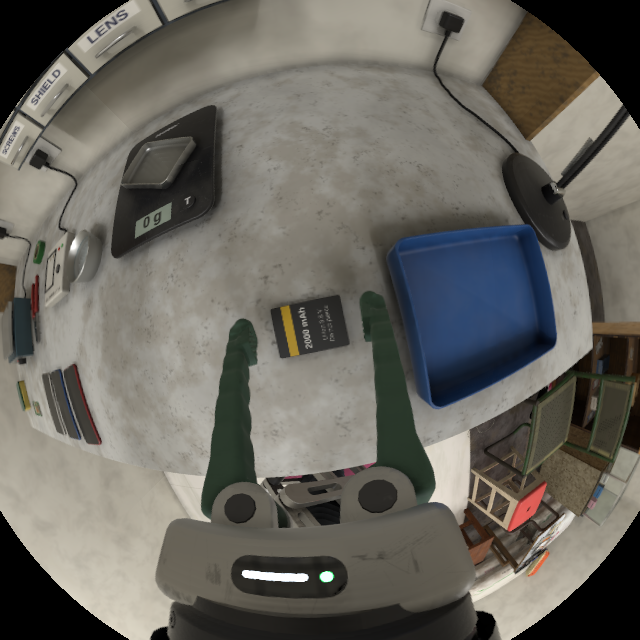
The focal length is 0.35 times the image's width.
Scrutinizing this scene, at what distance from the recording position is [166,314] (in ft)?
0.682

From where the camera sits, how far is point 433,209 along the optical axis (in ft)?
0.661

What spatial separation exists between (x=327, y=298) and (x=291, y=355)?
6.0 cm

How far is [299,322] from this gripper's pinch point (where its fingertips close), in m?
0.026

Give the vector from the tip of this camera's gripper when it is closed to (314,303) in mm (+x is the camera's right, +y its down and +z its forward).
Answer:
(5, -14, 25)

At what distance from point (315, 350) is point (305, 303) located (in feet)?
0.140

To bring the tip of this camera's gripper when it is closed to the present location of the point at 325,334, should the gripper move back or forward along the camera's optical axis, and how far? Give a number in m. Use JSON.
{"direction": "forward", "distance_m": 0.024}

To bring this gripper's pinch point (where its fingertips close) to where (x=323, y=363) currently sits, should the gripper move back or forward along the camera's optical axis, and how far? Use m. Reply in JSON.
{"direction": "forward", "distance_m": 0.029}

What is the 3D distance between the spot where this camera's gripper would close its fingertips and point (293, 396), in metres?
0.080

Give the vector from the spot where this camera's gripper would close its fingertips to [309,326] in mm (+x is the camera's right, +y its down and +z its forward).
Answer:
(1, 6, 25)

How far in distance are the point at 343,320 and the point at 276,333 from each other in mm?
61

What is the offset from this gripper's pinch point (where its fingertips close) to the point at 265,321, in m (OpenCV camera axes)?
(-0.040, 0.002, 0.031)

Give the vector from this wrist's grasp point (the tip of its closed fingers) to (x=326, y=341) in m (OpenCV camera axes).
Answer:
(0.016, 0.019, 0.024)

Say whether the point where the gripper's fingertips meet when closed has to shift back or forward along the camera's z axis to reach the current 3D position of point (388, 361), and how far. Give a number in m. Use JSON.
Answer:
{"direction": "back", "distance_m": 0.080}

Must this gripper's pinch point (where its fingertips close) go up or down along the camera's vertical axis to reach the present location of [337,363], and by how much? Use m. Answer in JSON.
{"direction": "down", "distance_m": 0.040}

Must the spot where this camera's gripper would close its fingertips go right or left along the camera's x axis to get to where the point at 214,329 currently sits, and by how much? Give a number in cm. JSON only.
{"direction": "left", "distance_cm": 9.4}

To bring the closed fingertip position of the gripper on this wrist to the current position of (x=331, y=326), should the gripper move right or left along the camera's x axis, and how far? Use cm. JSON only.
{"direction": "right", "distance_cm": 2.0}

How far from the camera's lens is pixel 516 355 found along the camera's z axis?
0.190 metres

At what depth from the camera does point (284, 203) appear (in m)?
0.206

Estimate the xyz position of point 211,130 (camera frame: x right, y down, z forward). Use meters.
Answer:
(-0.140, -0.245, 0.192)
